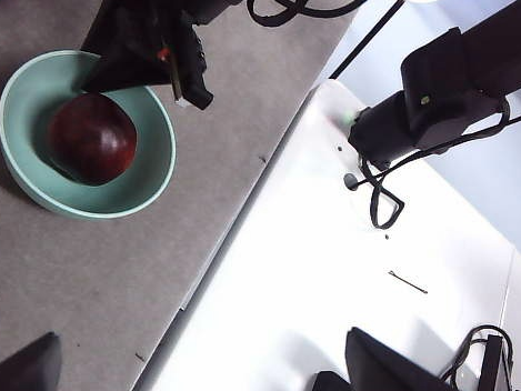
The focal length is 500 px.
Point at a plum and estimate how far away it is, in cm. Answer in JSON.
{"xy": [92, 138], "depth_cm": 33.4}
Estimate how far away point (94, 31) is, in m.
0.367
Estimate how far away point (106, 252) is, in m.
0.378
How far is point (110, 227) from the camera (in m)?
0.385
